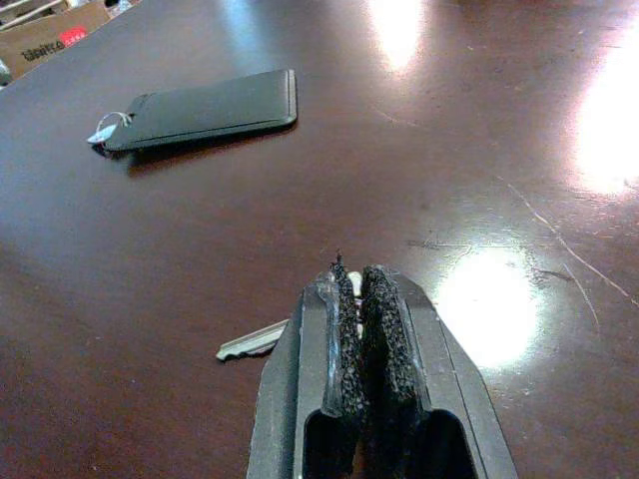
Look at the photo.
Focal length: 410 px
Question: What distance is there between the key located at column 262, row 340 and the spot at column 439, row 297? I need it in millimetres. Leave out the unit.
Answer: 59

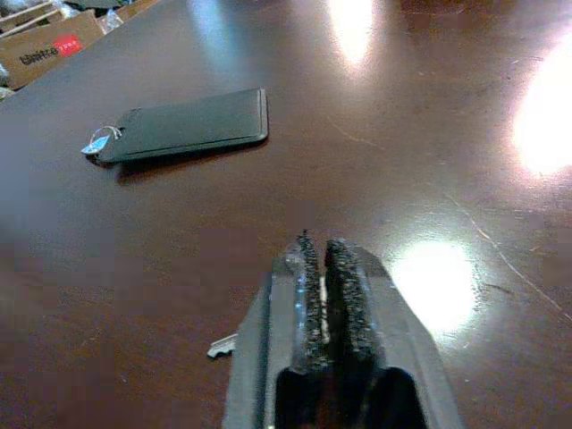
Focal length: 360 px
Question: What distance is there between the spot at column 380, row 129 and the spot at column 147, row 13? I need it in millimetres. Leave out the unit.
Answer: 464

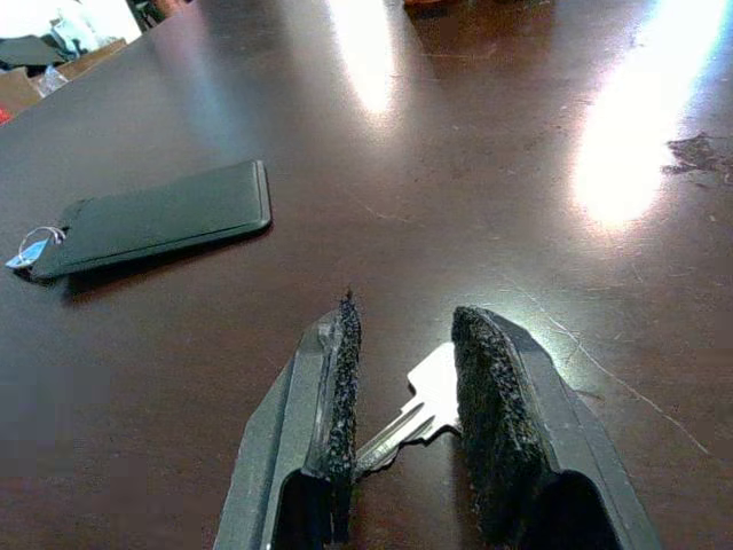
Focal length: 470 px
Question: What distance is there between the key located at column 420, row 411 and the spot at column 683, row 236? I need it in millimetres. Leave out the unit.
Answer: 111

